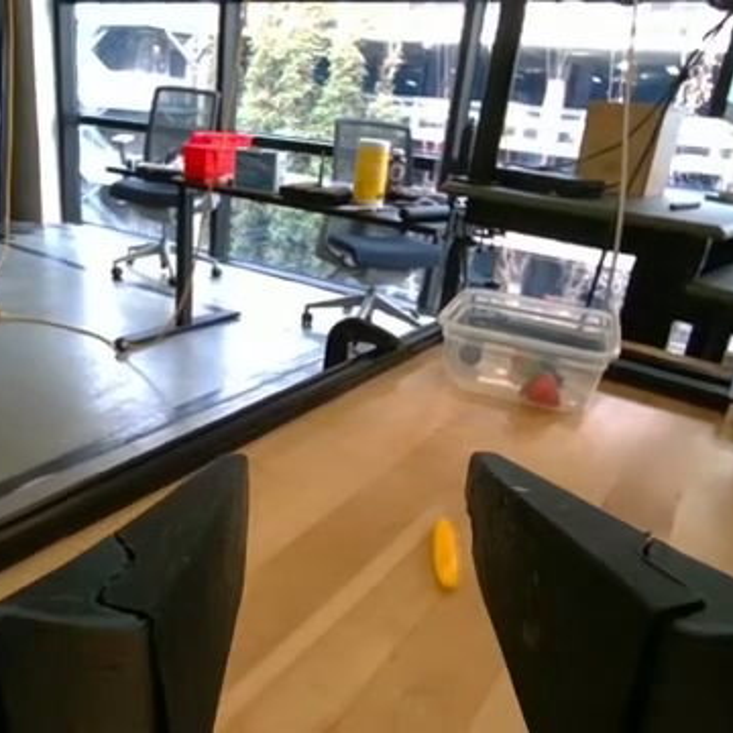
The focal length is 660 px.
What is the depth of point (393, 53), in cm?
339.8
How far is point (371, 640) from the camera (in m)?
0.338
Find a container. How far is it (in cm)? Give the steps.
Pixel: (532, 347)
Edge pixels: (445, 335), (607, 365)
Size in the image = √((607 − 445)² + (365 − 335)²) = 165 px
Physical size ≈ 14.5 cm
Distance = focal length × physical size ÷ size in the image = 660 × 14.5 ÷ 165 = 58.0 cm
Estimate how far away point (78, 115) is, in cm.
462.1
